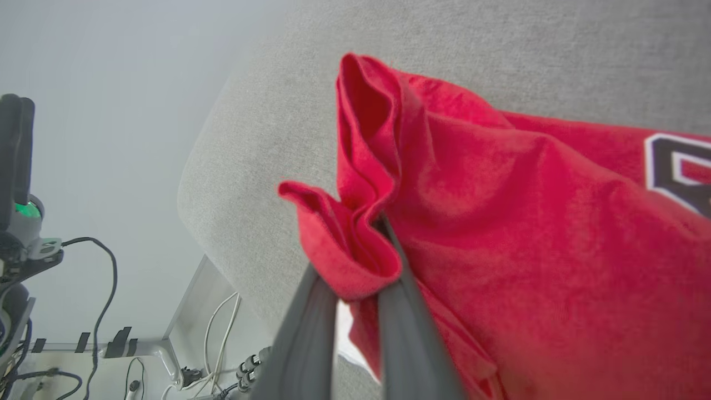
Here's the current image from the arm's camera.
(1) Guess how far the red garment seen at (x=500, y=233) is from the lens. Use cm.
Solution: 13 centimetres
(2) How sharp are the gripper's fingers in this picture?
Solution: Blurry, especially near the bottom edge
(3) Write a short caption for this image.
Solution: A gripper pinches a fold of red fabric on a grey, cloth-covered surface.
(4) Camera distance of the point at (x=263, y=164) in cm?
Solution: 31 centimetres
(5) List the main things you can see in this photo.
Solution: Red cloth, gripper fingers, grey fabric surface, cables, wall
